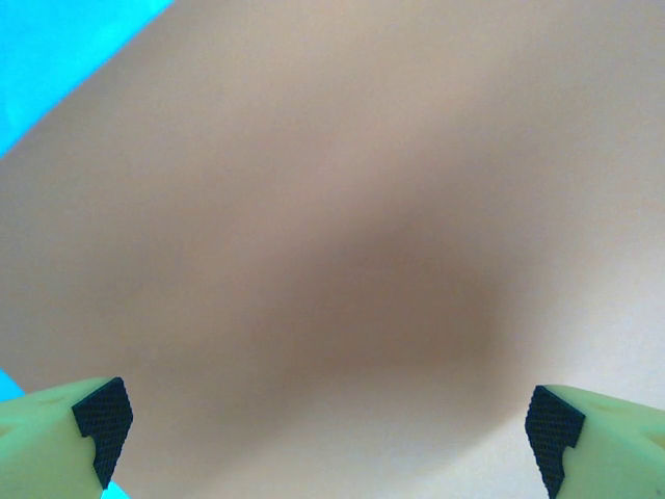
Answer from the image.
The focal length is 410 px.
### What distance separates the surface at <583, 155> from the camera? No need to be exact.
102 mm.

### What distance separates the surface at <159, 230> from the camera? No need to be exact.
103 mm.

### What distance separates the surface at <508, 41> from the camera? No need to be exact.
99 mm.

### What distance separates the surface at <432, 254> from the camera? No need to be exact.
105 mm.

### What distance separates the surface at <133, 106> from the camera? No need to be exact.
99 mm.

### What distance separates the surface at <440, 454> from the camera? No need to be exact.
112 mm.

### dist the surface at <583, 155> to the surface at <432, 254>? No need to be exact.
45 mm.

